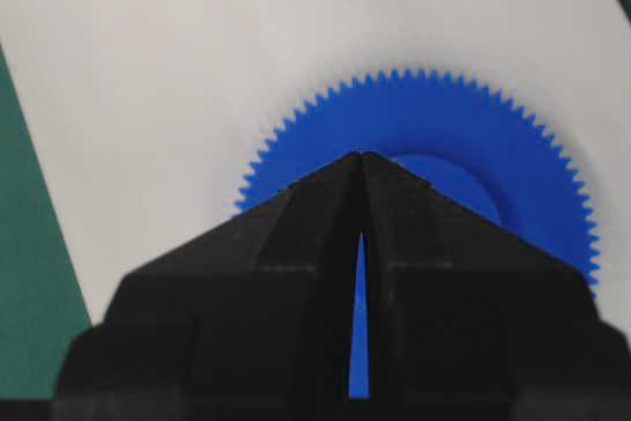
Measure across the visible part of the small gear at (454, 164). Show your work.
Real span ~ 11.0 cm
Endpoints: (282, 128), (580, 191)
Apparent span = sqrt((580 - 282)**2 + (191 - 128)**2) = 305 px
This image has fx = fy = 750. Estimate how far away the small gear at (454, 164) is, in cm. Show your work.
Depth = focal length * real span / apparent span = 750 * 11.0 / 305 = 27.0 cm
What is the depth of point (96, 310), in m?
0.271
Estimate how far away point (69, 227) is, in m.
0.277
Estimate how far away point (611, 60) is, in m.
0.295
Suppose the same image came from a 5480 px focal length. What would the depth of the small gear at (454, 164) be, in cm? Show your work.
Depth = focal length * real span / apparent span = 5480 * 11.0 / 305 = 197.6 cm
